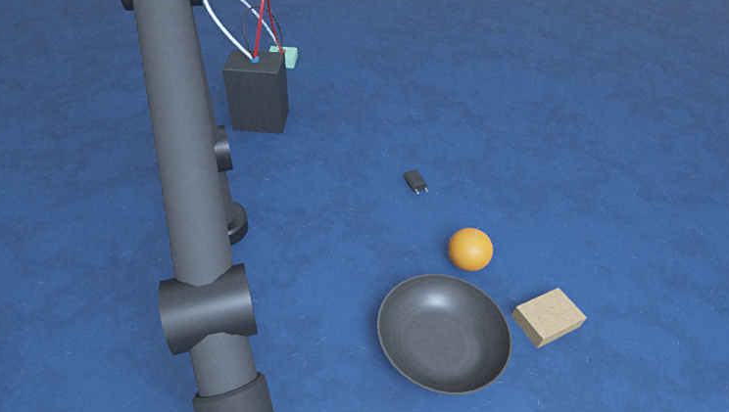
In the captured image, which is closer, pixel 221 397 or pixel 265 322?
pixel 221 397

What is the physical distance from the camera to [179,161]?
1.278 ft

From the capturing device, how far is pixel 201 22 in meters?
1.355

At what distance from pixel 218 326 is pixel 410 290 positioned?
0.356m

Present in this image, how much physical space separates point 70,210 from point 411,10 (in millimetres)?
1196

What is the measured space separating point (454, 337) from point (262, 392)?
34.3 centimetres

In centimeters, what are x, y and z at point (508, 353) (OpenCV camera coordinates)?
(18.9, 19.6, 59.4)

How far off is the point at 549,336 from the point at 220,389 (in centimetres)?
46.2

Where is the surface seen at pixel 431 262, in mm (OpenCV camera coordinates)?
(112, 95, 749)

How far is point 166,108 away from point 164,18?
84 mm

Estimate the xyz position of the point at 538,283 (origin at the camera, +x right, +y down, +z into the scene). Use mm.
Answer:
(282, 126, 733)

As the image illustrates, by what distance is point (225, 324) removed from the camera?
37.5 cm

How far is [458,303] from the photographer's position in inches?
26.64

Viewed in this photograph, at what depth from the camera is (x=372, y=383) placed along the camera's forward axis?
1.958 feet

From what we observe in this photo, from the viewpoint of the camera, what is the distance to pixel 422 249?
0.770m

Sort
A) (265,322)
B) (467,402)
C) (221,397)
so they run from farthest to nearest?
(265,322) > (467,402) > (221,397)

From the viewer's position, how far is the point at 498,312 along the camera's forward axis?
641 mm

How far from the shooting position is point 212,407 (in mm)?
364

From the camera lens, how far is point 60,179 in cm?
83.7

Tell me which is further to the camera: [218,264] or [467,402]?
[467,402]

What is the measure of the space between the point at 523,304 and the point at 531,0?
1.369m

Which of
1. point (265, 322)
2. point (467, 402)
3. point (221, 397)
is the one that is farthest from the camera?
point (265, 322)
